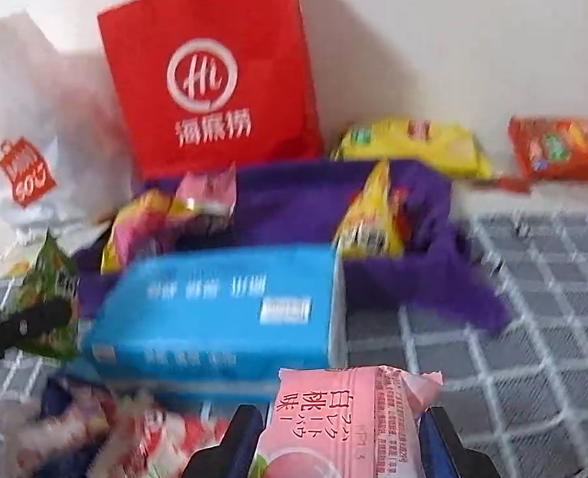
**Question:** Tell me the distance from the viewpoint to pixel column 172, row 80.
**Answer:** about 16.9 in

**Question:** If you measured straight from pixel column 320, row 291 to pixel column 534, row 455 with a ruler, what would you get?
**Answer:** about 5.7 in

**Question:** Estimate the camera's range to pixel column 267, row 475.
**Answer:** about 3.5 in

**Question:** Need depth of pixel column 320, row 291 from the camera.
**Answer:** about 8.4 in

